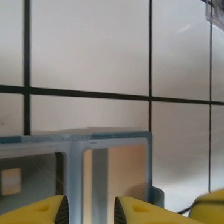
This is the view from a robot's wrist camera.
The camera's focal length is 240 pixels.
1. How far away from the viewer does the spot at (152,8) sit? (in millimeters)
189
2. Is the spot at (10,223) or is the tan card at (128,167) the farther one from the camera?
tan card at (128,167)
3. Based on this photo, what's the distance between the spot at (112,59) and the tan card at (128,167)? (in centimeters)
7.2
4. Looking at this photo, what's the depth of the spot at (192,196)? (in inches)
9.2
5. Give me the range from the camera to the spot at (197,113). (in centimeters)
23.7
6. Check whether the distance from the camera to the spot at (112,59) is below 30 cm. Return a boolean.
True
